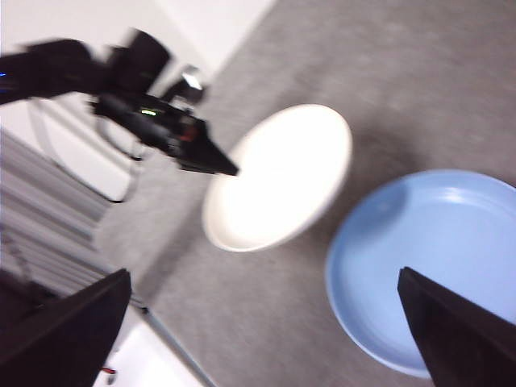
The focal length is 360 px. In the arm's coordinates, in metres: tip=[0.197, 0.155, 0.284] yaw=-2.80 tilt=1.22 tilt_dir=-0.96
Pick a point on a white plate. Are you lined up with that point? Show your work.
White plate: pixel (278, 178)
Spot straight below the gripper: below the picture
Gap right in the picture ≈ -0.099 m
Gap up in the picture ≈ 0.252 m
Picture right, in the arm's axes = (cos(yaw), sin(yaw)) = (cos(-2.80), sin(-2.80)) = (-0.942, -0.335)
Picture up, in the arm's axes = (-sin(yaw), cos(yaw)) = (0.335, -0.942)
Move = gap right × picture right + gap up × picture up = -0.099 × (-0.942, -0.335) + 0.252 × (0.335, -0.942) = (0.178, -0.204) m
Goal = tip + move = (0.197, 0.155) + (0.178, -0.204) = (0.375, -0.049) m
Distance to move = √(0.178² + (-0.204)²) = 0.271 m
Lined up (within 0.02 m)? 0.271 ≥ 0.02, so no
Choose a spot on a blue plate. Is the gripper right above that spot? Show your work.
Blue plate: pixel (427, 258)
Spot straight below the gripper: below the picture
Gap right in the picture ≈ 0.020 m
Gap up in the picture ≈ 0.133 m
Picture right, in the arm's axes = (cos(yaw), sin(yaw)) = (cos(-2.80), sin(-2.80)) = (-0.942, -0.335)
Picture up, in the arm's axes = (-sin(yaw), cos(yaw)) = (0.335, -0.942)
Move = gap right × picture right + gap up × picture up = 0.020 × (-0.942, -0.335) + 0.133 × (0.335, -0.942) = (0.026, -0.132) m
Goal = tip + move = (0.197, 0.155) + (0.026, -0.132) = (0.223, 0.023) m
Distance to move = √(0.026² + (-0.132)²) = 0.135 m
Lined up (within 0.02 m)? 0.135 ≥ 0.02, so no
